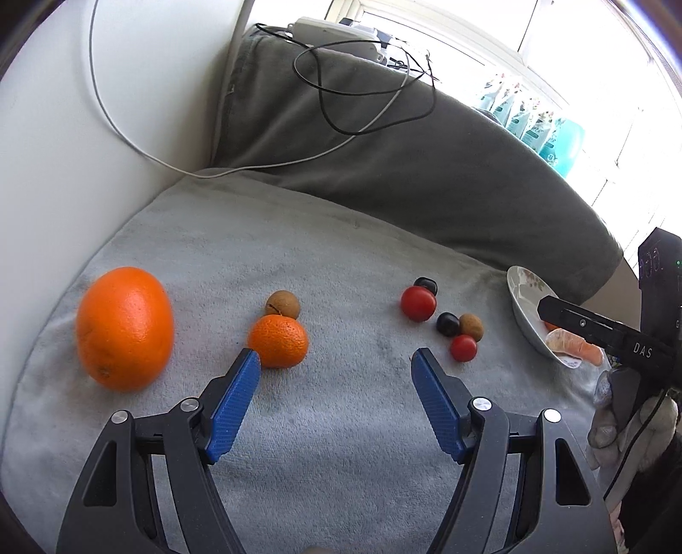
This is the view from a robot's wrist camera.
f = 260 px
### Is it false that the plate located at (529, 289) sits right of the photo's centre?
no

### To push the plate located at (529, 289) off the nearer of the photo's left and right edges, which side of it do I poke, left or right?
left

